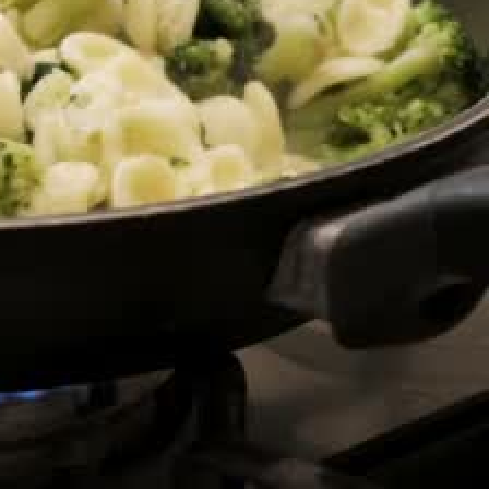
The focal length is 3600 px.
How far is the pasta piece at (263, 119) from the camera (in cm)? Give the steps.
Opposite edges: (256, 80), (272, 166)
Actual size ~ 2.3 cm
Size in pixels = sqrt((272 - 256)**2 + (166 - 80)**2) = 87 px
Depth = focal length * actual size / size in pixels = 3600 * 2.3 / 87 = 95.2 cm
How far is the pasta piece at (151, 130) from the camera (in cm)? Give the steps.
Opposite edges: (111, 129), (200, 129)
Actual size ~ 2.2 cm
Size in pixels = 200 - 111 = 89 px
Depth = focal length * actual size / size in pixels = 3600 * 2.2 / 89 = 89.0 cm
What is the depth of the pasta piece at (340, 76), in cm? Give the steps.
Opposite edges: (286, 106), (383, 61)
Actual size ~ 2.9 cm
Size in pixels = sqrt((383 - 286)**2 + (106 - 61)**2) = 107 px
Depth = focal length * actual size / size in pixels = 3600 * 2.9 / 107 = 97.6 cm
